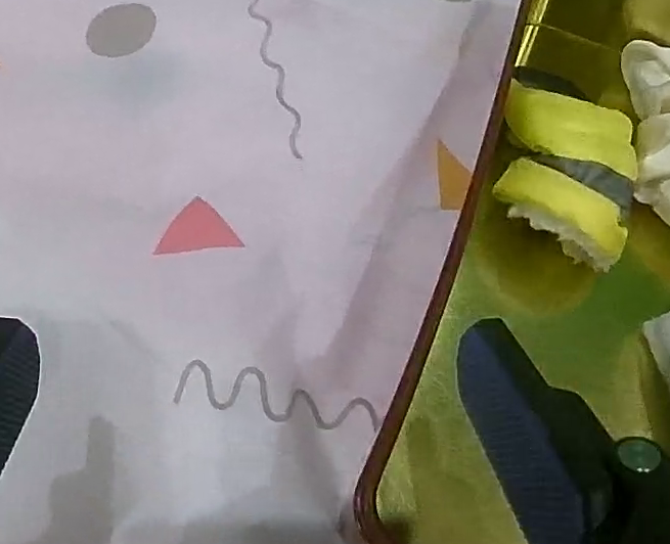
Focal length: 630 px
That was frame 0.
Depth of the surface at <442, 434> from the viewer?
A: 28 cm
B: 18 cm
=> B
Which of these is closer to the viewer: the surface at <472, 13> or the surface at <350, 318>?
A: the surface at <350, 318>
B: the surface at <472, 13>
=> A
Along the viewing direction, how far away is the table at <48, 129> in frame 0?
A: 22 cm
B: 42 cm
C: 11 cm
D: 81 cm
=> A
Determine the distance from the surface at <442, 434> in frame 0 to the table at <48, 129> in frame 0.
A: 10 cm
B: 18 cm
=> B
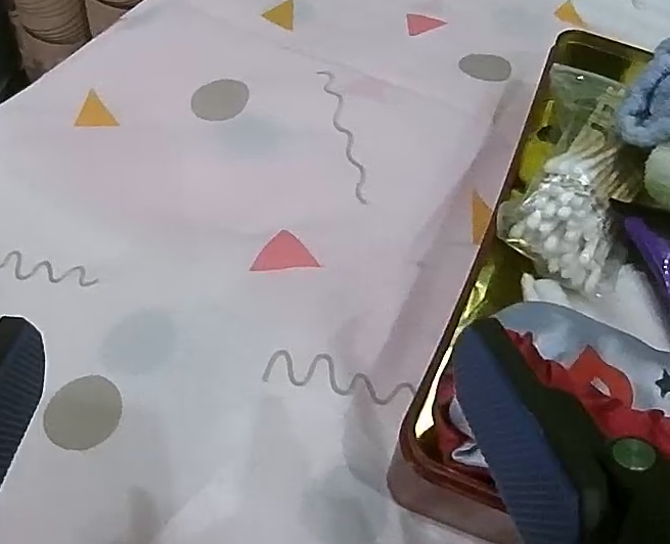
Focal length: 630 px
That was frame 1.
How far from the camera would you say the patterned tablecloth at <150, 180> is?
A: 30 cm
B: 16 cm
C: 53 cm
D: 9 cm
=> A
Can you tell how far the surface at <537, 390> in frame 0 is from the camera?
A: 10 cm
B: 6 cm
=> A
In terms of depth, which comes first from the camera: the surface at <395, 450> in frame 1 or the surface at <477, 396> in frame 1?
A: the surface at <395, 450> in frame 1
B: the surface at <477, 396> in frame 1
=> B
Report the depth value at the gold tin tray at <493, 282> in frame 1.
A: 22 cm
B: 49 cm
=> A
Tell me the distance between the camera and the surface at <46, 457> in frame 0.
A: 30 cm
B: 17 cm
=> B
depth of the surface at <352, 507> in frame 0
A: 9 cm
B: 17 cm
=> B
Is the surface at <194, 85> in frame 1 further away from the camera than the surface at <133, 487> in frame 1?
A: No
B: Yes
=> B
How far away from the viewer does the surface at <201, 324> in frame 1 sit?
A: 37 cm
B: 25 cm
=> B
